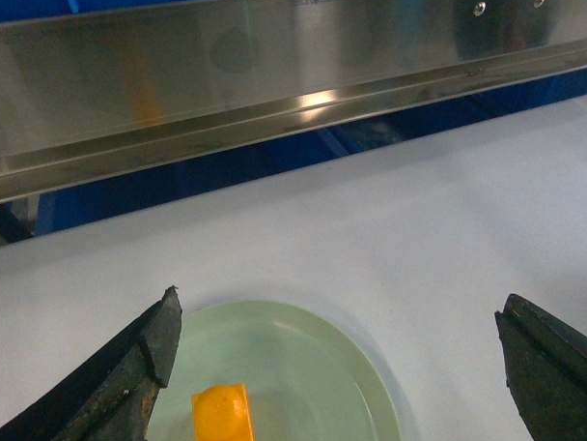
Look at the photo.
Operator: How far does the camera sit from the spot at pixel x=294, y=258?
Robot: 32.1 cm
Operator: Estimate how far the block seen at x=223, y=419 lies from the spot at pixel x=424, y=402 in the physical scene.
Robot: 14.0 cm
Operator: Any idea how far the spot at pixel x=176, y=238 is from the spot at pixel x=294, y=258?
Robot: 10.1 cm
